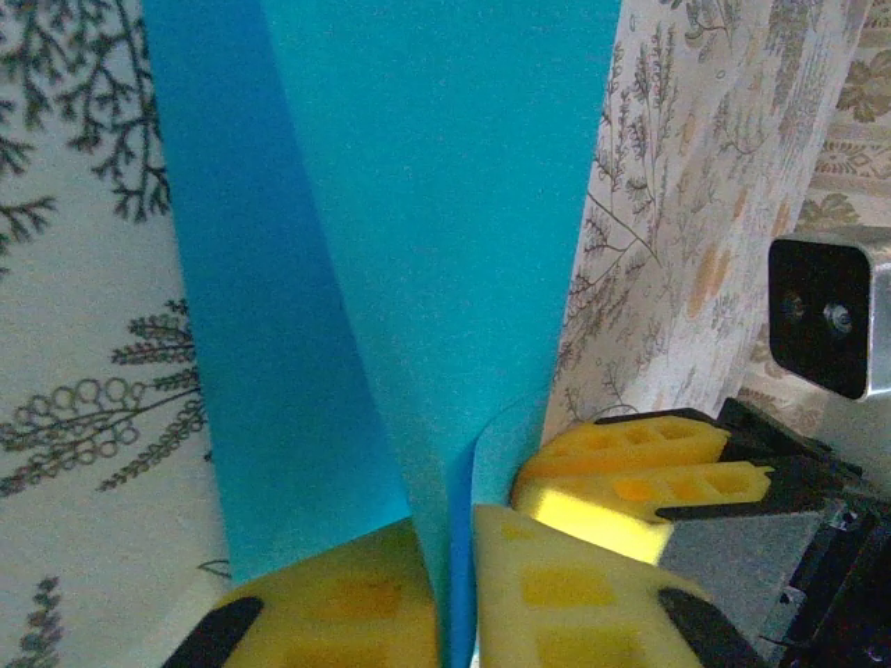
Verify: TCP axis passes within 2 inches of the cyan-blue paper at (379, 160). No
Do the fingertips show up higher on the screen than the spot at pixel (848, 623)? Yes
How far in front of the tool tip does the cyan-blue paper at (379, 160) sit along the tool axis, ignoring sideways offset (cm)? Approx. 1.1 centimetres
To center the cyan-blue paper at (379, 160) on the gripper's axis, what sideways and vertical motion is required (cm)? Left: 1.2 centimetres, up: 6.0 centimetres
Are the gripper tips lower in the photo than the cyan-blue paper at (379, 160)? Yes
